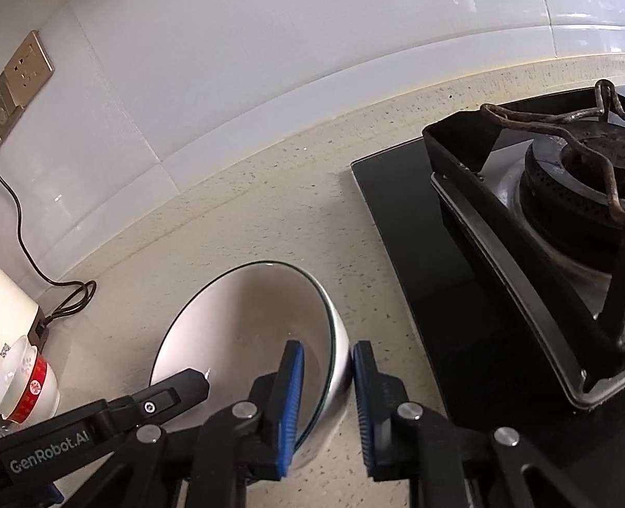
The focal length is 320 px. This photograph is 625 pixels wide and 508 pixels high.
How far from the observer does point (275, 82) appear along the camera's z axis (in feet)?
1.169

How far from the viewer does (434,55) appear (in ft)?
1.081

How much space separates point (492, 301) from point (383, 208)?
125mm

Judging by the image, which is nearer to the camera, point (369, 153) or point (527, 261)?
point (527, 261)

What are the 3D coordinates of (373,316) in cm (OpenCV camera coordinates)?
(3.6, 3.7, 18.6)

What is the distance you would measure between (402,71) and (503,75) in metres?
0.144

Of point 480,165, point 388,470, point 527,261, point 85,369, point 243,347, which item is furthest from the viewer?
point 85,369

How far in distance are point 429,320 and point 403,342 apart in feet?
0.061

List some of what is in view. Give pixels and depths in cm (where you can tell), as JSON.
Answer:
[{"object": "red-and-white cup", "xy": [29, 387]}, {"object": "black cable", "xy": [45, 278]}, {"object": "black gas stove", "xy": [583, 237], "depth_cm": 13.3}]

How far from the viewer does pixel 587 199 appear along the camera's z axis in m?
0.126

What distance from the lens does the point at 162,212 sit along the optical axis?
431 millimetres

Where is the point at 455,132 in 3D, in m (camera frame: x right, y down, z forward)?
(0.105, -0.092, 0.210)

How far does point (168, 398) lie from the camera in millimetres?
141

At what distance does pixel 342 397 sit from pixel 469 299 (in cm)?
9.8

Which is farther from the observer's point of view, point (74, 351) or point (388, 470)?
point (74, 351)

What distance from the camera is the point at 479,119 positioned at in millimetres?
194

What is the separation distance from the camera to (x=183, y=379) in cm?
15.0

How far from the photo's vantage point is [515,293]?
0.135 metres
